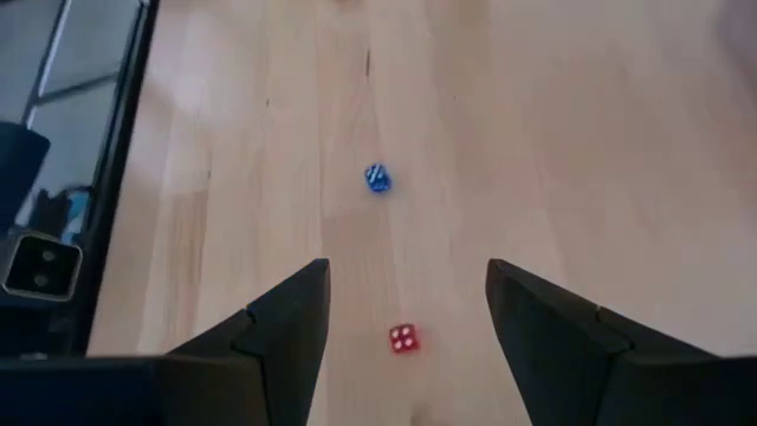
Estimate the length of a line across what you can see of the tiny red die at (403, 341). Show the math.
Real size ≈ 1.6 cm
Opposite edges: (400, 324), (406, 353)
Size in pixels = √((406 - 400)² + (353 - 324)²) = 30 px
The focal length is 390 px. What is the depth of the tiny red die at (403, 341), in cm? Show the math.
Depth = focal length × real size / size in pixels = 390 × 1.6 / 30 = 20.8 cm
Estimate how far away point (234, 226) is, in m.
0.284
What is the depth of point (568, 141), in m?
0.237
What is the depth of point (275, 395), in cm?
6.5
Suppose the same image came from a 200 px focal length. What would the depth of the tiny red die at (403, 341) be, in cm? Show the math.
Depth = focal length × real size / size in pixels = 200 × 1.6 / 30 = 10.7 cm
